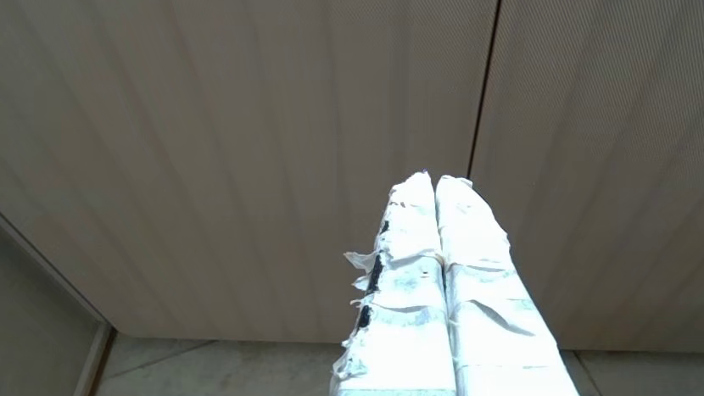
Operator: What's the camera depth reading for the surface at <364, 64> (centimetres)? Tell me briefly.
Robot: From the viewpoint of this photo, the surface at <364, 64> is 34.8 centimetres away.
Operator: What's the distance from my viewpoint to the surface at <355, 36> (centimetres)? Tell me briefly.
Robot: Measured from the camera, the surface at <355, 36> is 33.2 centimetres away.
Operator: How far away does the surface at <449, 75> sit from the point where this was shot (centimetres)? Tell me briefly.
Robot: The surface at <449, 75> lies at roughly 34.9 centimetres from the camera.
Operator: Along the viewing direction, how far away is the surface at <587, 47> (centimetres)? Tell me briefly.
Robot: The camera is separated from the surface at <587, 47> by 32.5 centimetres.
Operator: Checking: how far is the surface at <477, 158> from my camera right now (centimetres)? Tell me briefly.
Robot: Seen from the camera, the surface at <477, 158> lies at a depth of 41.0 centimetres.
